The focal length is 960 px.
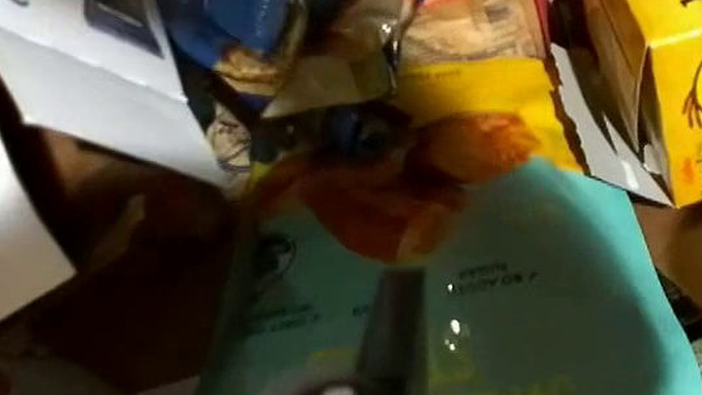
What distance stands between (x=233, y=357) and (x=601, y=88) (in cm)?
22.4

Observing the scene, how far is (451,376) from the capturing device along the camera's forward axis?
347 mm

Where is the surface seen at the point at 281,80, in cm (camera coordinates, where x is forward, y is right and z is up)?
(40.8, -2.8, 4.9)

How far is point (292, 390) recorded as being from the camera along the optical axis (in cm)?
36.4

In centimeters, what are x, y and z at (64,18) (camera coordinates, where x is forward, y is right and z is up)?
(33.8, -9.3, 5.9)

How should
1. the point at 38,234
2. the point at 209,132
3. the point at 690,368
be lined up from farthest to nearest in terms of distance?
the point at 209,132 → the point at 690,368 → the point at 38,234

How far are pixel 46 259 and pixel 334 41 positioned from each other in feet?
0.581

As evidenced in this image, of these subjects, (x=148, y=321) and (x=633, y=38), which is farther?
(x=148, y=321)

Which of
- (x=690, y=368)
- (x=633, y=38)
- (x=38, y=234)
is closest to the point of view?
(x=38, y=234)

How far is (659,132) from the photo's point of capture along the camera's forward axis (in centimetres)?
39.3

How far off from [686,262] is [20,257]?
263 millimetres

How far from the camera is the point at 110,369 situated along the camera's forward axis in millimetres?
472

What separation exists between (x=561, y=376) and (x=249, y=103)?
0.182 metres

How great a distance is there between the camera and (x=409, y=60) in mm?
499

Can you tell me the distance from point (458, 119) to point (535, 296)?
120 millimetres

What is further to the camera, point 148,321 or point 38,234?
point 148,321

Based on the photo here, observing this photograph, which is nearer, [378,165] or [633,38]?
[633,38]

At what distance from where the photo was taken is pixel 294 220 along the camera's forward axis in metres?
0.429

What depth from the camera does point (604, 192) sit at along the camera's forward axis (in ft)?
1.328

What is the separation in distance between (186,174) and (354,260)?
100 mm

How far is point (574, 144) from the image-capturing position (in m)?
0.438

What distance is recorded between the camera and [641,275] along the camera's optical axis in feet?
1.173

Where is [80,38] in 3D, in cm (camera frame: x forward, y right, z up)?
(33.8, -8.8, 5.3)
